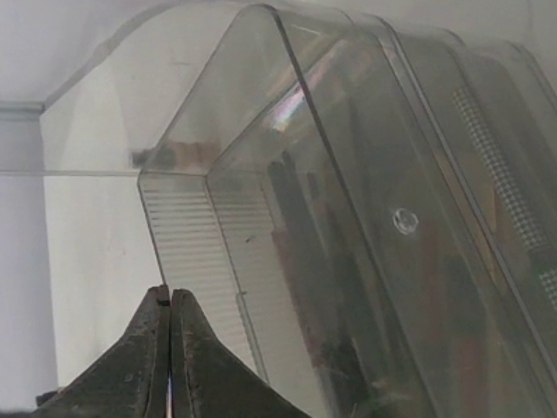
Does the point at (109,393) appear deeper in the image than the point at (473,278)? no
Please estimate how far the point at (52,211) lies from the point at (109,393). 98.9 centimetres
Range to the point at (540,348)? 28.0 centimetres
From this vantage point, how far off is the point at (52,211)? 99.7 centimetres
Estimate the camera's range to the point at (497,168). 31.0 centimetres
